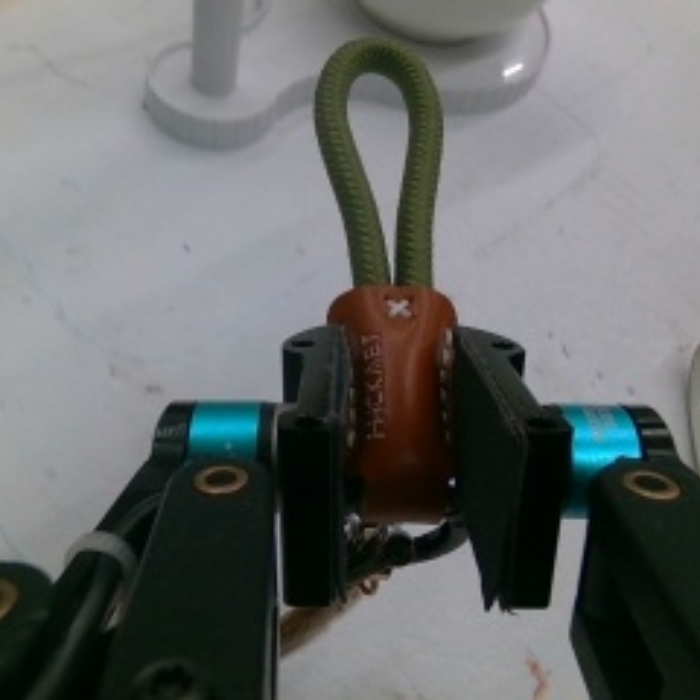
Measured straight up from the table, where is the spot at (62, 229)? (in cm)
0.0 centimetres
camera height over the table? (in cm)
19.8 centimetres
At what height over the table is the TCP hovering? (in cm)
10.1 centimetres
